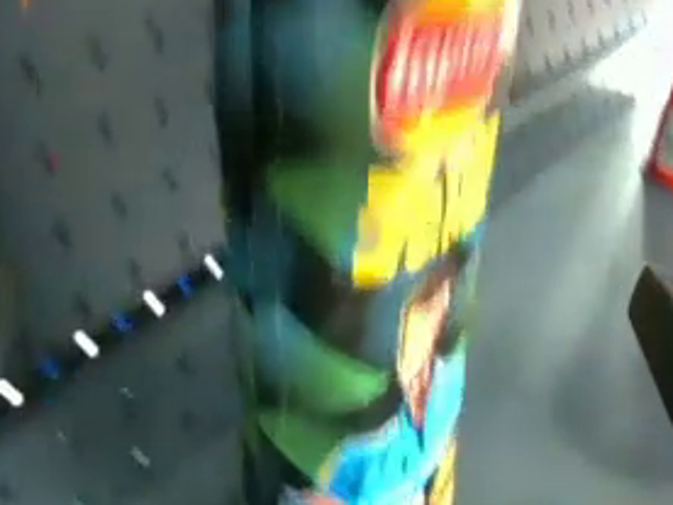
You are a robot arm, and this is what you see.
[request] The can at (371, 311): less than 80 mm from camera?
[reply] no
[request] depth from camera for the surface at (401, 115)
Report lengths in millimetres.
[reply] 145 mm.
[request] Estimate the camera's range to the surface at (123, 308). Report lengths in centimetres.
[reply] Its depth is about 25.8 cm.
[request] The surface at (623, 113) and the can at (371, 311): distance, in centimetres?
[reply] Roughly 46.8 cm in a straight line.
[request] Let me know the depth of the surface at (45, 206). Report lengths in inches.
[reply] The camera is 8.7 in from the surface at (45, 206).
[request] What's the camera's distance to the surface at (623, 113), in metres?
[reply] Roughly 0.580 m.
